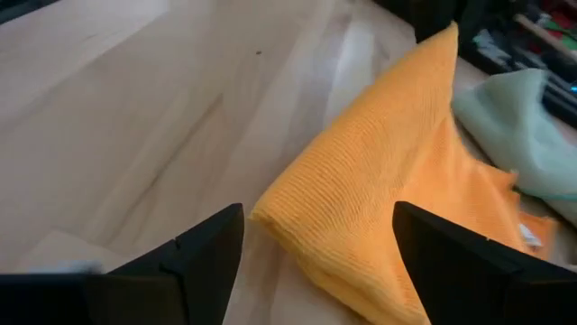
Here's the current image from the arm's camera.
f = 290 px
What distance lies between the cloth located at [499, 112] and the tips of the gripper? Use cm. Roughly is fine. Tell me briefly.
28 centimeters, roughly.

